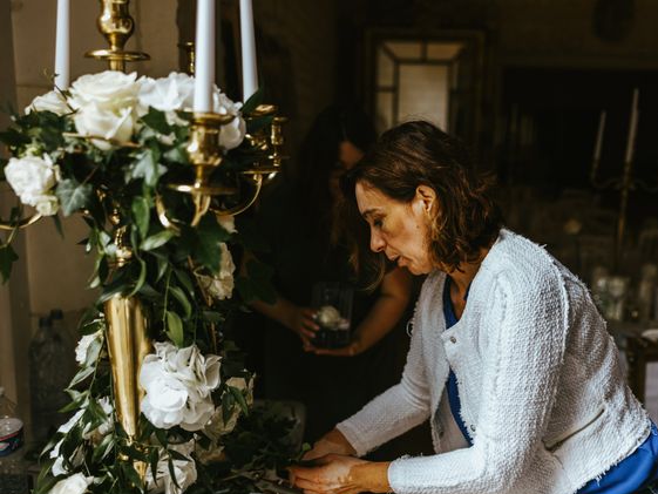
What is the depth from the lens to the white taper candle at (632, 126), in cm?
319.3
